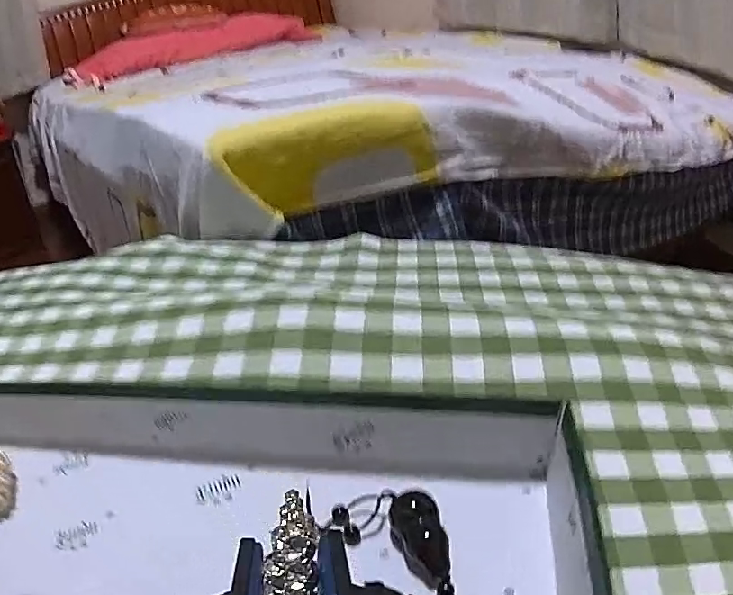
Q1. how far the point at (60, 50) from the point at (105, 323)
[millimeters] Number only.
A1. 2251

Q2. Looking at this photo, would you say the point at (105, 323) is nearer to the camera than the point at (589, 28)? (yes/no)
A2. Yes

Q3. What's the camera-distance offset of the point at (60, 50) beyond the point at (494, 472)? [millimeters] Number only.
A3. 1735

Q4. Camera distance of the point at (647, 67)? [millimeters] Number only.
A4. 1218

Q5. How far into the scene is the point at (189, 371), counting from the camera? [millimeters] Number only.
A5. 266

